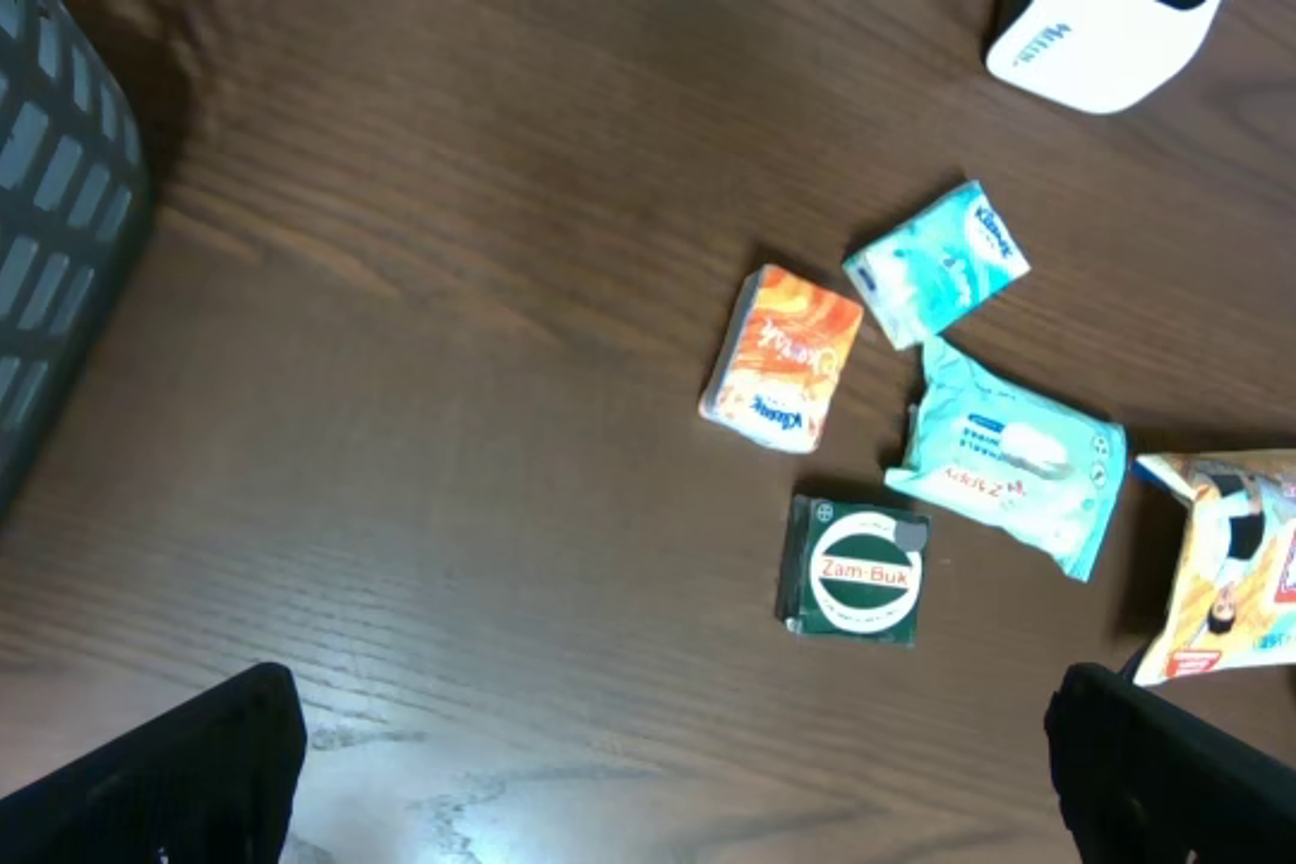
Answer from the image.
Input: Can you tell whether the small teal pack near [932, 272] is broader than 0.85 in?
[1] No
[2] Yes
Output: [2] Yes
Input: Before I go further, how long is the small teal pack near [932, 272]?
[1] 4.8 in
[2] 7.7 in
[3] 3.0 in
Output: [3] 3.0 in
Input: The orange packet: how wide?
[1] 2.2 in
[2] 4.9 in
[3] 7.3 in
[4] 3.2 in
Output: [1] 2.2 in
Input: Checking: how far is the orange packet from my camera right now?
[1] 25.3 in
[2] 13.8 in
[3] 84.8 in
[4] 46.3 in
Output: [2] 13.8 in
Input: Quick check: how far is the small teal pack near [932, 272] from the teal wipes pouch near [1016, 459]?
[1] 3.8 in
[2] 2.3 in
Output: [1] 3.8 in
